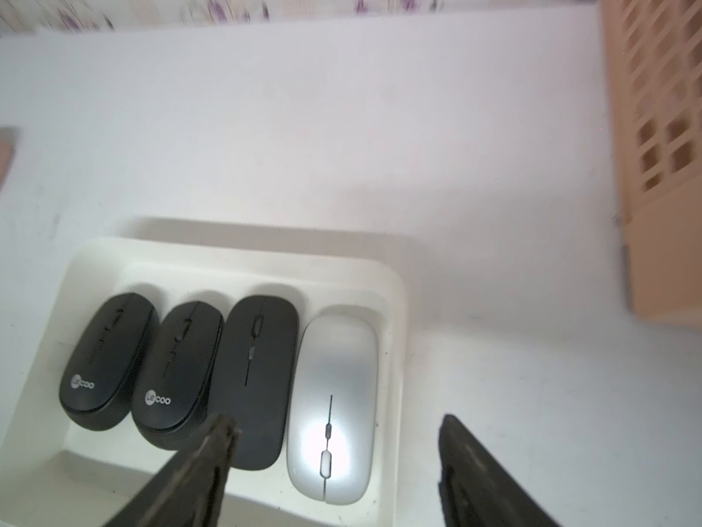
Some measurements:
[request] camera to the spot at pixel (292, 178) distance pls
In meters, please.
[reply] 0.275 meters
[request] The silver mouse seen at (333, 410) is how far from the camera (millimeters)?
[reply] 197 millimeters
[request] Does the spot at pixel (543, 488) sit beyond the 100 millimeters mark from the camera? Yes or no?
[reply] Yes
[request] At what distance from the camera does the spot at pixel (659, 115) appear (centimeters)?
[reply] 21.2 centimeters
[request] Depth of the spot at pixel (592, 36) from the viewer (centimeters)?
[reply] 28.7 centimeters
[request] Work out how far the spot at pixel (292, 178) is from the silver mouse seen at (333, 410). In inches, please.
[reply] 7.4 inches
